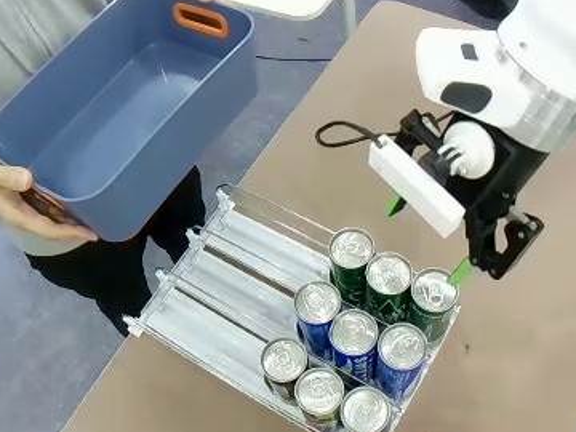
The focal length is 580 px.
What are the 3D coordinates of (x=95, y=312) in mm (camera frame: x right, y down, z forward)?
(-628, 308, 1785)

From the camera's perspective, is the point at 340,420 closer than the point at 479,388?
Yes

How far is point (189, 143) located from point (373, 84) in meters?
0.46

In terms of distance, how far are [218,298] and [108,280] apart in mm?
315

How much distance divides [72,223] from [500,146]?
407mm

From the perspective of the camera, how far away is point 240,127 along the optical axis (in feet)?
7.04

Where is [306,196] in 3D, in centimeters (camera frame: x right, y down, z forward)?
(2.7, -3.0, 84.9)

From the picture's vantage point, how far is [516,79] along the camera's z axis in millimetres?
344

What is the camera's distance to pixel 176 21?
2.159ft

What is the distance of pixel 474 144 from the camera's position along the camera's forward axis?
1.195 ft

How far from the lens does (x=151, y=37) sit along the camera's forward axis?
27.33 inches

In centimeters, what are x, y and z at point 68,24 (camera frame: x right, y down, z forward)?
(-26.7, -24.3, 65.4)

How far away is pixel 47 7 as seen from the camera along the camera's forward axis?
61.6cm

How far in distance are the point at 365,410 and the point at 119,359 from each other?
0.37m

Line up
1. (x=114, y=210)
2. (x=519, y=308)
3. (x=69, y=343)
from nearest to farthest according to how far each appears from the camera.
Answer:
1. (x=114, y=210)
2. (x=519, y=308)
3. (x=69, y=343)

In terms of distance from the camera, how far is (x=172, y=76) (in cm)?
69.6

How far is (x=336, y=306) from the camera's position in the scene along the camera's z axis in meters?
0.60

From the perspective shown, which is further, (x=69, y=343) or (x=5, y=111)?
(x=69, y=343)

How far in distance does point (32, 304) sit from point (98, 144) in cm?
139.4

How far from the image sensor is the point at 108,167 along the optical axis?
2.113 ft

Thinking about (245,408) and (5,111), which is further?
(245,408)

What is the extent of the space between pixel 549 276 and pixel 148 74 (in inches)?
23.40

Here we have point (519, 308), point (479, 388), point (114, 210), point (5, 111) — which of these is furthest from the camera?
point (519, 308)
